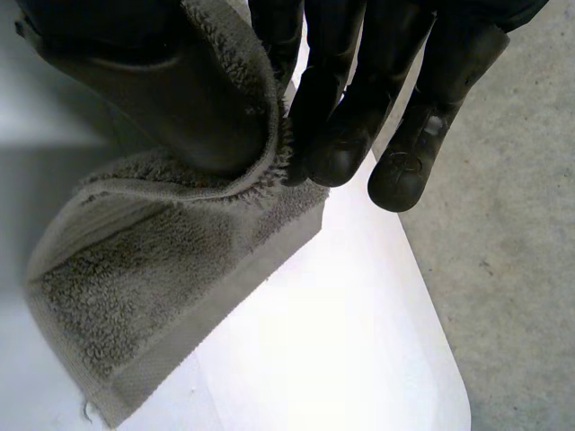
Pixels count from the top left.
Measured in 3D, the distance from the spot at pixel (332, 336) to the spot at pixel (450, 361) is 17 inches.
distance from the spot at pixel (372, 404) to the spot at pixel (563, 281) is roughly 17 inches
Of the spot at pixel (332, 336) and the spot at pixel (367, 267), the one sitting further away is the spot at pixel (367, 267).
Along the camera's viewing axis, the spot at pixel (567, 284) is 22 inches out.
